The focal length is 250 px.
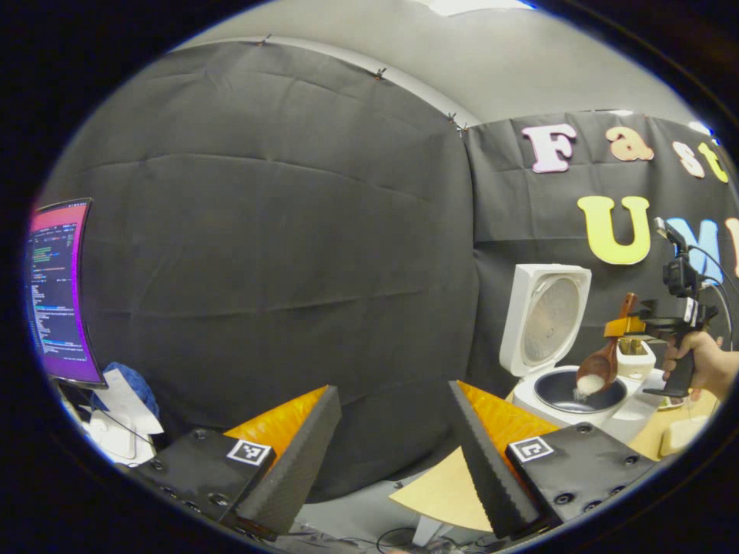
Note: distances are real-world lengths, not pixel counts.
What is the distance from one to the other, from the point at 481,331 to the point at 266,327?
98.1cm

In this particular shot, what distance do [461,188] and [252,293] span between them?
107.9 centimetres

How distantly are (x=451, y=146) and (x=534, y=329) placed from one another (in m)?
1.190

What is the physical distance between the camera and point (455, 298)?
1.046m

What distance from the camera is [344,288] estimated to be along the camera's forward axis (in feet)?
2.344

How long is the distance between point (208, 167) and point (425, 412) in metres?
1.260

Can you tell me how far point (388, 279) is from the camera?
0.827 meters

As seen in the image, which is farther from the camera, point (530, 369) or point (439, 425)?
point (439, 425)

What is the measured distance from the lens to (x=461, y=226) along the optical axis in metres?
1.083

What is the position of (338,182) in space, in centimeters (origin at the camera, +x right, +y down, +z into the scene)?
(-9.8, -31.8, 68.1)

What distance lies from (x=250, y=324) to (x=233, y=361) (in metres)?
0.115

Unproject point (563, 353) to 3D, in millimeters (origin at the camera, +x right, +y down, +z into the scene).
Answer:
(477, 219, 444)

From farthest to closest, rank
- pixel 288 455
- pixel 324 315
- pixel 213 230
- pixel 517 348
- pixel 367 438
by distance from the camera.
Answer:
1. pixel 367 438
2. pixel 324 315
3. pixel 213 230
4. pixel 517 348
5. pixel 288 455

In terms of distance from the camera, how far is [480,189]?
1.125m

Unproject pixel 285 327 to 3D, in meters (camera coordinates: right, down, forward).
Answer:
(-0.215, 0.144, 0.590)

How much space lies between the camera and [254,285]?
0.537 metres

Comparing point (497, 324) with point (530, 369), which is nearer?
point (530, 369)

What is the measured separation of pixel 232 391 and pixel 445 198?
116.1cm

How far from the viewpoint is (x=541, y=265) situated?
15.10 inches

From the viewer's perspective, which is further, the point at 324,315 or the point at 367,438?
the point at 367,438

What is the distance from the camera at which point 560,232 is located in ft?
2.685

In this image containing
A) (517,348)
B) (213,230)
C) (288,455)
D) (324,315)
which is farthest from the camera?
(324,315)

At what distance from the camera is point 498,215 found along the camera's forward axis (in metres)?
1.050
